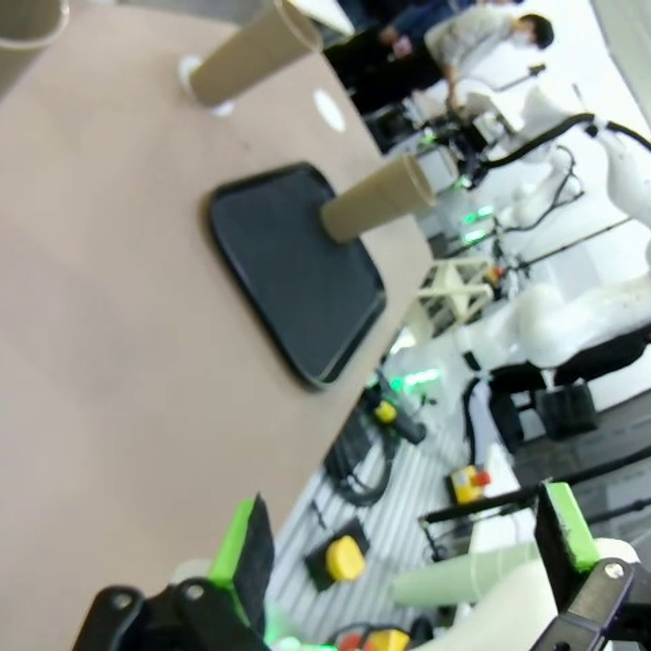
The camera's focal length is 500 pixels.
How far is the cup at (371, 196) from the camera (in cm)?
72.4
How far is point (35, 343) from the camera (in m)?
0.29
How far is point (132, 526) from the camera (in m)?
0.31
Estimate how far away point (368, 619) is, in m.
0.70
